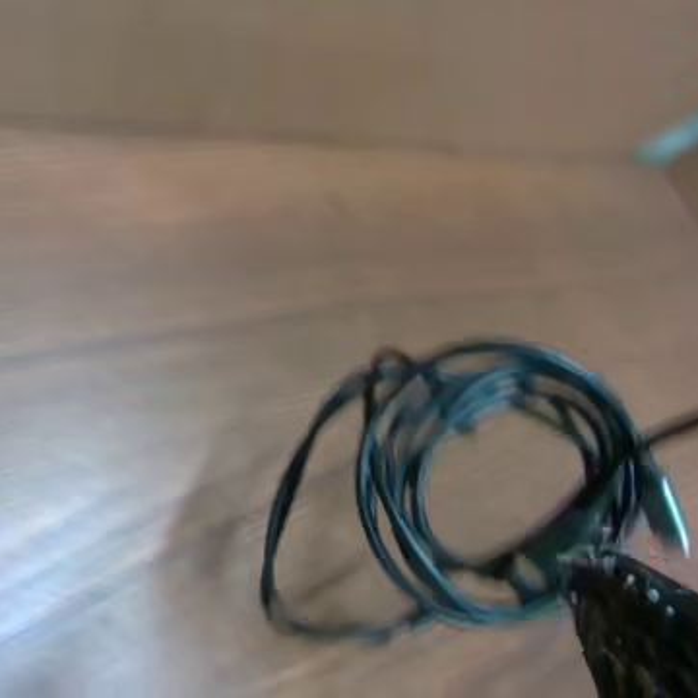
1. Is it a move to the right to line the TCP up with the coil @ (472, 487)? Return a boolean.
True
2. How far forward is the coil @ (472, 487), measured from the fingertips along where the gripper points? Give it in millimetres. A rough figure will do. Don't use digits.
Three hundred six millimetres.
